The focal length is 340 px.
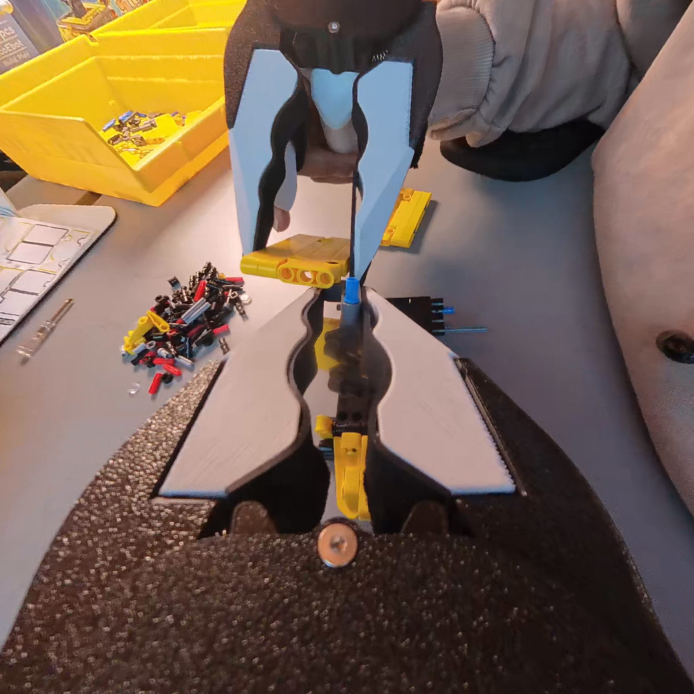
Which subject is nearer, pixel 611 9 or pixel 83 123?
pixel 611 9

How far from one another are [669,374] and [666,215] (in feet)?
0.30

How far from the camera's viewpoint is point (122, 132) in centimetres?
49.2

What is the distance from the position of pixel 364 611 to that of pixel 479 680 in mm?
15

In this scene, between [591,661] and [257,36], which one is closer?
[591,661]

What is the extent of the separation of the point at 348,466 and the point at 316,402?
66 mm

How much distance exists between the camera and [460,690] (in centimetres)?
4.2

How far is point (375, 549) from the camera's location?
0.05m

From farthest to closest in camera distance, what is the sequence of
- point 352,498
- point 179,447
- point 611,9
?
point 611,9, point 352,498, point 179,447

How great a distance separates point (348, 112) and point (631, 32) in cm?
24.5

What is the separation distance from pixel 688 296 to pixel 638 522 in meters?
0.11

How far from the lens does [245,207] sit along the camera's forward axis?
14.7 cm

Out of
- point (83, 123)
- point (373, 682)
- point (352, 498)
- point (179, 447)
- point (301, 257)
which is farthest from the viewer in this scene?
point (83, 123)

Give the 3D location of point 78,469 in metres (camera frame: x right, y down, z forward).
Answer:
(-0.176, 0.080, 0.230)

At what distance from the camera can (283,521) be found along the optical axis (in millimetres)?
191

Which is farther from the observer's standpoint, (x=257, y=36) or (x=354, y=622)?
(x=257, y=36)

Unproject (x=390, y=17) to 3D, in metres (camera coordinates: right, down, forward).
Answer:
(0.020, -0.147, 0.144)

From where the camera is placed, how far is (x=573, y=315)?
23.1 centimetres

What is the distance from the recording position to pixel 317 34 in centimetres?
14.8

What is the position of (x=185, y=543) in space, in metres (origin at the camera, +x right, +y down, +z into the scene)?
(-0.026, 0.032, 0.058)

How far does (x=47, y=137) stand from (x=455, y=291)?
0.44m

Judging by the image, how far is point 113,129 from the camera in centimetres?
51.5

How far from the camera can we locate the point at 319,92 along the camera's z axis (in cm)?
17.0
